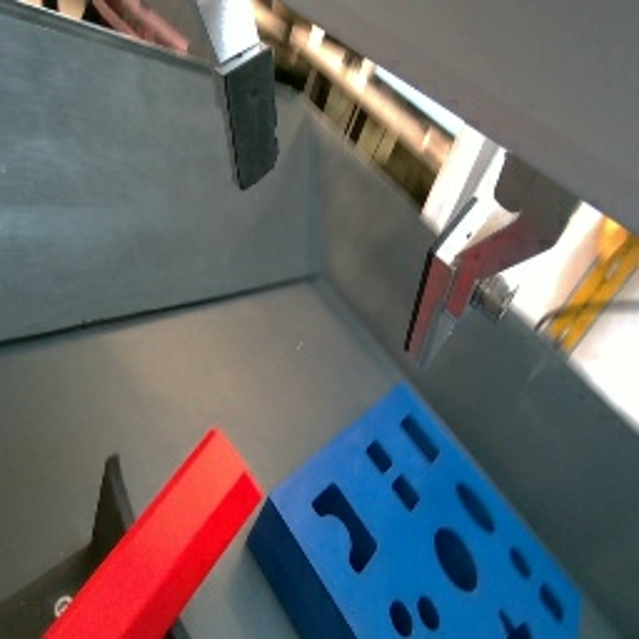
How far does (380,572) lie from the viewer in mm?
284

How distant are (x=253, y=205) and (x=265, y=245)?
0.043 meters

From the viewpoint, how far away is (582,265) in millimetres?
501

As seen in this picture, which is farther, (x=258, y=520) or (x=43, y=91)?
(x=43, y=91)

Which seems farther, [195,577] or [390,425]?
[390,425]

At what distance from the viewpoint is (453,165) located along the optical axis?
562 mm

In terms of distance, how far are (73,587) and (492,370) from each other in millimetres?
471

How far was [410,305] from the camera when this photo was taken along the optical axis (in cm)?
55.8

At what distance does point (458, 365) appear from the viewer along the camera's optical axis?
52.5 cm

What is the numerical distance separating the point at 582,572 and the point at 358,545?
0.329m

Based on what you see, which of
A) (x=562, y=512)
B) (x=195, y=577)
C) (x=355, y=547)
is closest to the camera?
(x=195, y=577)

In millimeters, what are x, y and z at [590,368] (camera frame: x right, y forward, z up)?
(355, 493, -47)

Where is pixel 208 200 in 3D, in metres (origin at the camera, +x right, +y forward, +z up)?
(-0.124, 0.466, 0.107)

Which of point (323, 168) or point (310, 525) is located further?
point (323, 168)

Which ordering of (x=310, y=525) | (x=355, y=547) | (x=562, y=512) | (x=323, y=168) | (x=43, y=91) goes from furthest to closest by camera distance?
1. (x=323, y=168)
2. (x=562, y=512)
3. (x=43, y=91)
4. (x=355, y=547)
5. (x=310, y=525)

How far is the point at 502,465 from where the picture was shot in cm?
49.7

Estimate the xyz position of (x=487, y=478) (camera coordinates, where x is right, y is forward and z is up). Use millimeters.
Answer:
(229, 505, -155)

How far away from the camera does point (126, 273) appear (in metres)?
0.383

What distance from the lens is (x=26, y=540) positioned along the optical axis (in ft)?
0.790

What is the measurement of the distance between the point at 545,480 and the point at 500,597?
0.652 feet

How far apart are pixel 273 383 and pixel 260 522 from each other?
0.151 meters

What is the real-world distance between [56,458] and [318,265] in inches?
16.55

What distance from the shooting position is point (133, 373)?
35.2 centimetres
